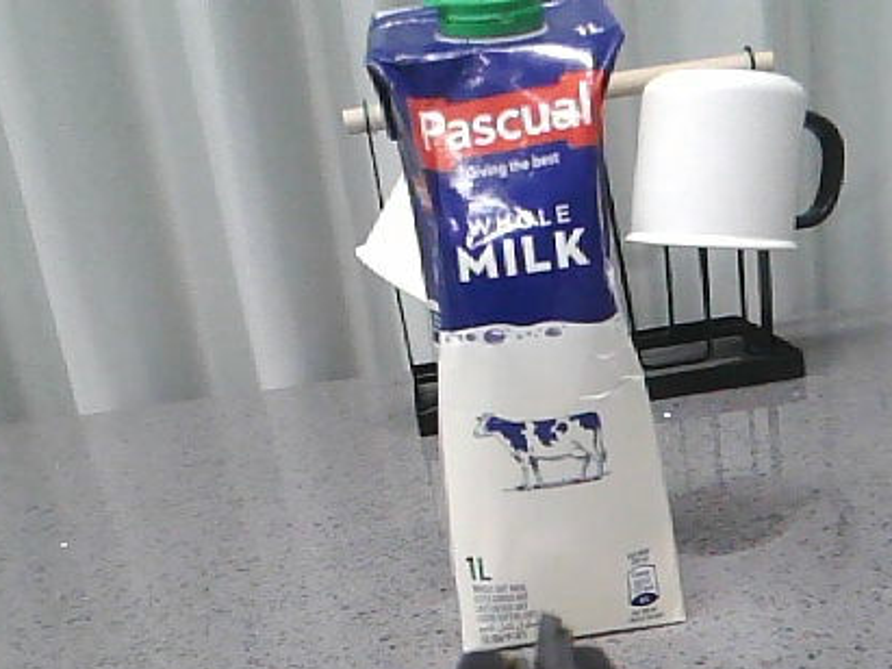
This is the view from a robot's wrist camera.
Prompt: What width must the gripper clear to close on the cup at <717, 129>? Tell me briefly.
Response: 8.5 cm or so.

